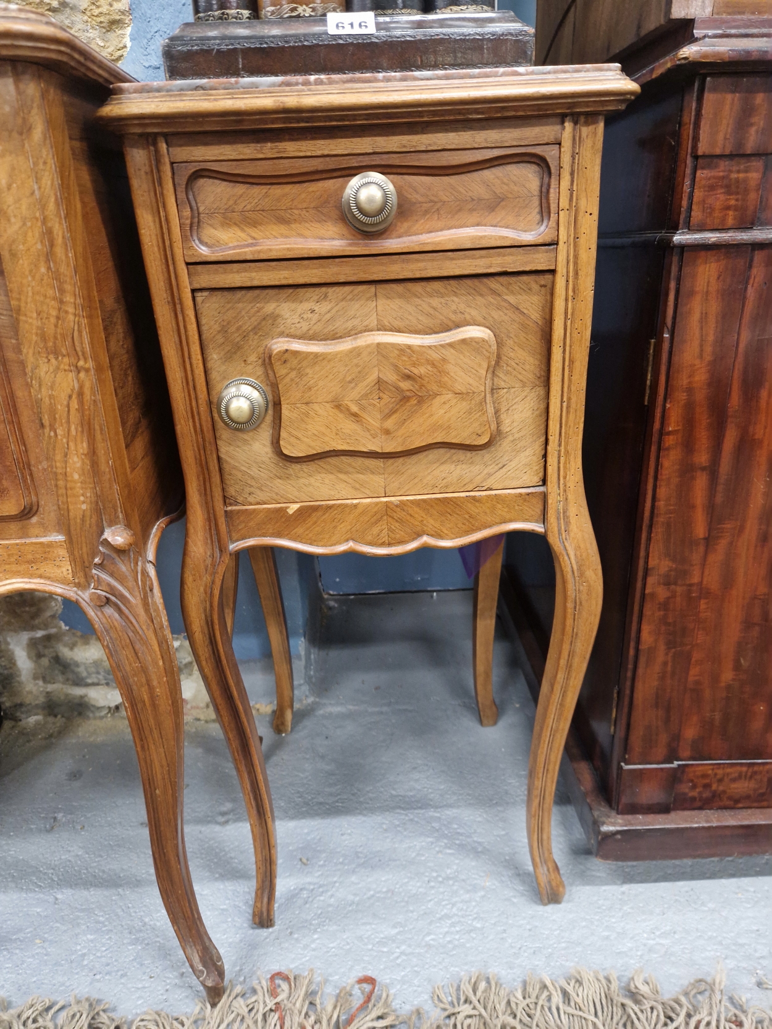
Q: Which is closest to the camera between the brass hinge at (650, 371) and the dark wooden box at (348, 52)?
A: It looks like the dark wooden box is nearer.
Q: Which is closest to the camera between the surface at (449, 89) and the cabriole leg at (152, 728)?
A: It looks like the surface at (449, 89) is nearer.
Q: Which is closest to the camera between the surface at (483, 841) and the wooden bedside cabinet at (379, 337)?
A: It looks like the wooden bedside cabinet at (379, 337) is nearer.
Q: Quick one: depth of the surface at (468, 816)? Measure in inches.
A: The surface at (468, 816) sits about 42.9 in away.
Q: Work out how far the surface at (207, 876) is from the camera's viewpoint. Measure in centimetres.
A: About 102.9 cm from the camera.
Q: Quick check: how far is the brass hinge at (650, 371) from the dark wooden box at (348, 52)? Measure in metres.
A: My estimate is 0.403 m.
